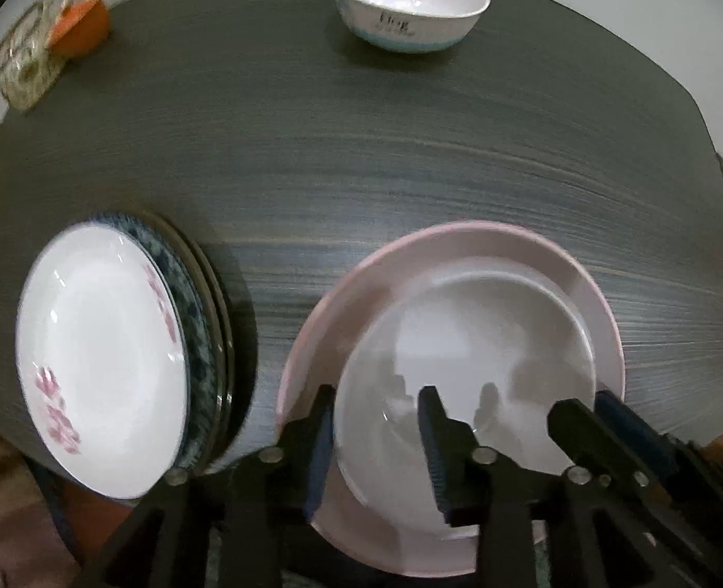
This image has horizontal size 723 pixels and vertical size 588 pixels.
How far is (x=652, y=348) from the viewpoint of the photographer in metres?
0.184

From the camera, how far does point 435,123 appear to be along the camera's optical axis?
189 millimetres

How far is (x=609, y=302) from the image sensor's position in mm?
185

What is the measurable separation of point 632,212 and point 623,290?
71mm

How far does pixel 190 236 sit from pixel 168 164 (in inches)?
2.37

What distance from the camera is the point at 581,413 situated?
8.3 centimetres

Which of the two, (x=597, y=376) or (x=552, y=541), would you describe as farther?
(x=597, y=376)

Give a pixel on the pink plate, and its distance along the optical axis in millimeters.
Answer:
[564, 261], 100 millimeters

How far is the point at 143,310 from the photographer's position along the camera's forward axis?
15.7cm

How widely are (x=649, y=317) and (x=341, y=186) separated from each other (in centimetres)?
25.9

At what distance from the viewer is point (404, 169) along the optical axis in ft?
0.609

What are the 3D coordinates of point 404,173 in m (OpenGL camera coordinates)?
(0.025, 0.073, -0.186)

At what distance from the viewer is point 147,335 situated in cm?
15.9

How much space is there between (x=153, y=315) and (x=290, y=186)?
0.109m

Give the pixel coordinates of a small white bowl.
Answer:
(411, 2)

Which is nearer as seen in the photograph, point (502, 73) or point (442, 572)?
point (442, 572)

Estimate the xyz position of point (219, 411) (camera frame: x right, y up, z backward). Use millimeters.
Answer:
(-78, -63, -156)

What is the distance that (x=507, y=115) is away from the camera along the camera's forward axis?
193mm

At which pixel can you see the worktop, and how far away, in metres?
[434, 157], 0.187 metres
